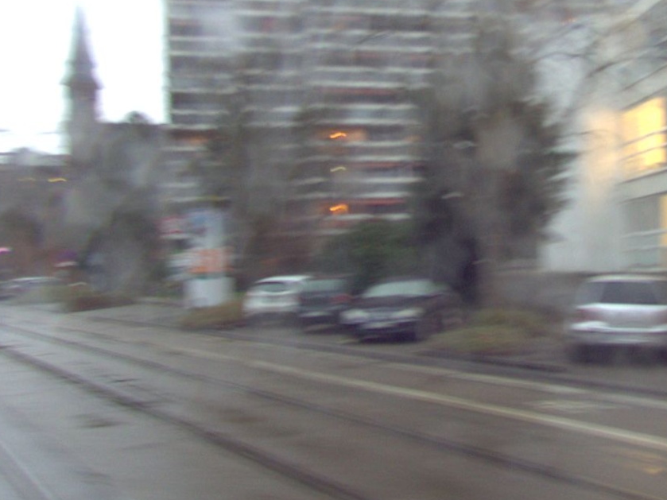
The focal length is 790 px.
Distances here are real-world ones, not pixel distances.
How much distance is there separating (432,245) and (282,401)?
641 inches

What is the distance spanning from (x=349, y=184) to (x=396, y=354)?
47201 millimetres

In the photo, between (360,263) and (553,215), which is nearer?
(553,215)

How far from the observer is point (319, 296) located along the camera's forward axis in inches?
797

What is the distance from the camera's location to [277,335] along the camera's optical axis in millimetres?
20389

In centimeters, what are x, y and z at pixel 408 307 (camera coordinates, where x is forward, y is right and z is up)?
(1682, 161, -119)

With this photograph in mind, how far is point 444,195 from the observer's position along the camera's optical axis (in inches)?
911

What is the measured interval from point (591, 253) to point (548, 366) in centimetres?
2174

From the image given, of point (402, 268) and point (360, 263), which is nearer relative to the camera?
point (402, 268)

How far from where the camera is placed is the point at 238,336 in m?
20.7

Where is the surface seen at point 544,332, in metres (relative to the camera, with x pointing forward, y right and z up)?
(17.00, 4.66, -1.78)

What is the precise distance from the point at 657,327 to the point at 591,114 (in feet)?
72.7

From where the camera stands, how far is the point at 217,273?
30.6 meters

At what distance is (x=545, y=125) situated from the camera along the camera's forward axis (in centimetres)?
2025

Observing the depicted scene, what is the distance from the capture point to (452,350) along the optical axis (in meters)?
13.3

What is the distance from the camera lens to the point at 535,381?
10.3 metres

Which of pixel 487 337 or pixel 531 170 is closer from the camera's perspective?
pixel 487 337

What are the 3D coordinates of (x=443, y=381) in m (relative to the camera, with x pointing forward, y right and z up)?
(10.83, 1.52, -1.76)

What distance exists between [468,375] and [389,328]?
566 cm

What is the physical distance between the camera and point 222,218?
101 ft

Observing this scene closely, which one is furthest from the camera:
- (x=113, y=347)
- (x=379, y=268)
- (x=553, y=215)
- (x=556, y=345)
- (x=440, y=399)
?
(x=379, y=268)

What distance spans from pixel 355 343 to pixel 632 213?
19.3 metres

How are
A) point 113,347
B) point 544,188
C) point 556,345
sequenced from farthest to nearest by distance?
point 544,188 → point 113,347 → point 556,345
